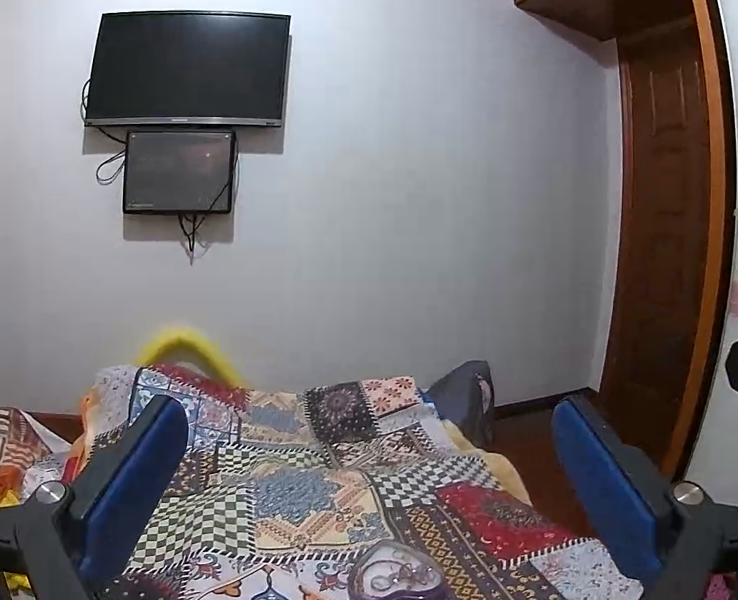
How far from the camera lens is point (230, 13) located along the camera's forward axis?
1290 millimetres

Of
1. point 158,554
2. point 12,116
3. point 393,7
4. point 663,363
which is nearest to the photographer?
point 158,554

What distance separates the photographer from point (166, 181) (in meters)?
1.349

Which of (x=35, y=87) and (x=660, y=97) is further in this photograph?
(x=660, y=97)

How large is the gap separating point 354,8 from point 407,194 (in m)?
0.810

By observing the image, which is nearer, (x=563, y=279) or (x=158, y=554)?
(x=158, y=554)

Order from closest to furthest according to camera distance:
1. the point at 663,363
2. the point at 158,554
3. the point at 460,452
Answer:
the point at 158,554
the point at 460,452
the point at 663,363

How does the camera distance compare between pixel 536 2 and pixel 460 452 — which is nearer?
pixel 460 452

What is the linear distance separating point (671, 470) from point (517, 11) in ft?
6.743

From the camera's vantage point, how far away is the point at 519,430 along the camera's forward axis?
2.011 meters

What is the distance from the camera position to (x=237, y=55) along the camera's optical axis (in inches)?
52.59

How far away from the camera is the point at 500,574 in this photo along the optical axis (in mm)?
409

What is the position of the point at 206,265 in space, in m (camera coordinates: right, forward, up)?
(-0.593, 1.524, 0.119)

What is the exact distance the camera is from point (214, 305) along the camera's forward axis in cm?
155.8

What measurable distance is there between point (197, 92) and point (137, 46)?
306 millimetres

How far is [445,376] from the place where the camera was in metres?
1.829

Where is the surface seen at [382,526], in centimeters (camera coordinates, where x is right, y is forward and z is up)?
(1.7, 52.0, -29.6)

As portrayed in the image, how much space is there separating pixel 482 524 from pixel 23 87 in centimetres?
192.9

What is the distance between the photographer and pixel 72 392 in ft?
4.671

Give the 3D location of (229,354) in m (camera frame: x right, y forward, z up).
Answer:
(-0.528, 1.609, -0.212)

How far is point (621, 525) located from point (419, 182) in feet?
5.633

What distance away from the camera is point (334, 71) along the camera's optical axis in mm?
1524

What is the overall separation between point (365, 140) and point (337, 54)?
369mm
